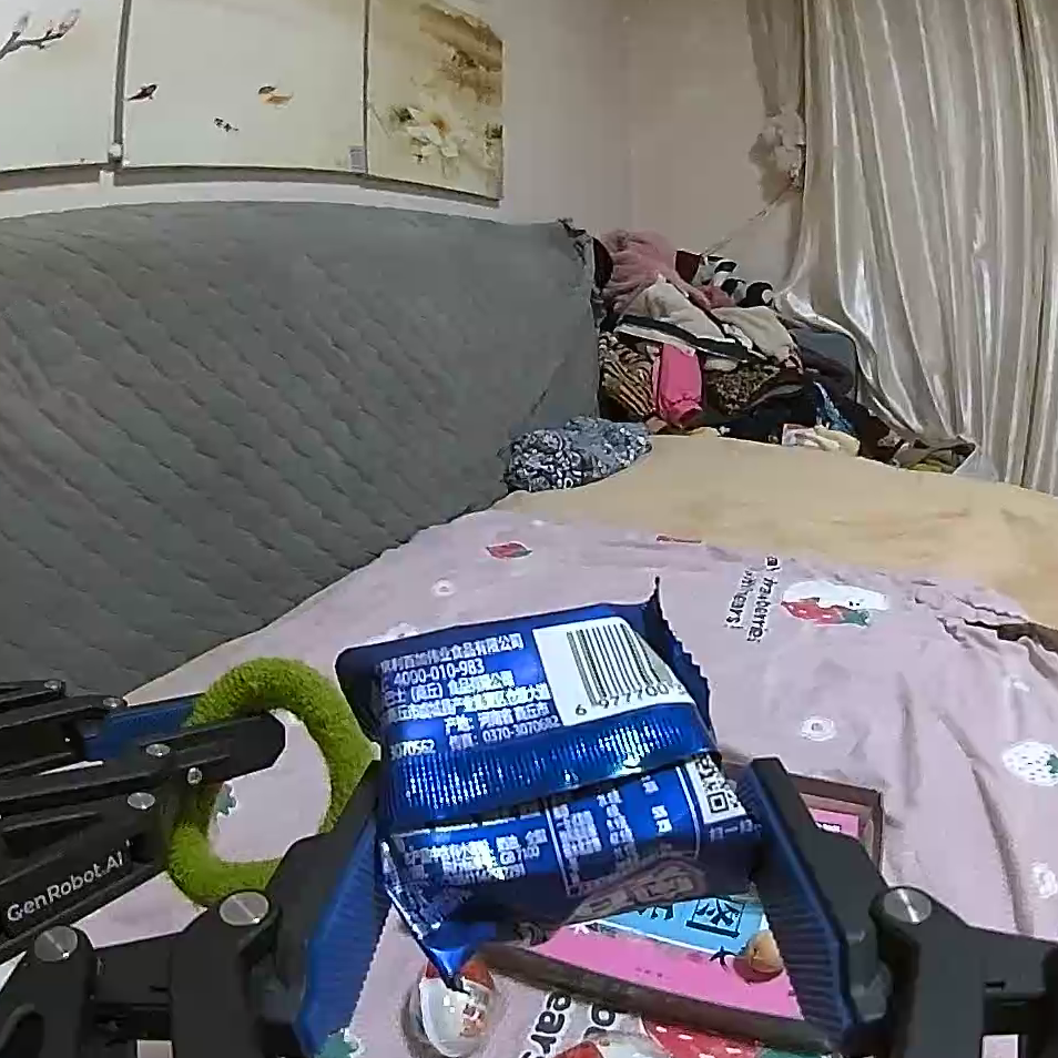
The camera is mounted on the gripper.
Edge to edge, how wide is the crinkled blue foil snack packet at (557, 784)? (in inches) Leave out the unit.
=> 2.1
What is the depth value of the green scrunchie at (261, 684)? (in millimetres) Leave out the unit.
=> 186
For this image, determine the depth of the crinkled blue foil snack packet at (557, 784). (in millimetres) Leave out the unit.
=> 100
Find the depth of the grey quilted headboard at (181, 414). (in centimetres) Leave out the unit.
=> 74.6
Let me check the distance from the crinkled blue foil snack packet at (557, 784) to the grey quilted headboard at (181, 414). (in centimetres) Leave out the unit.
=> 86.2
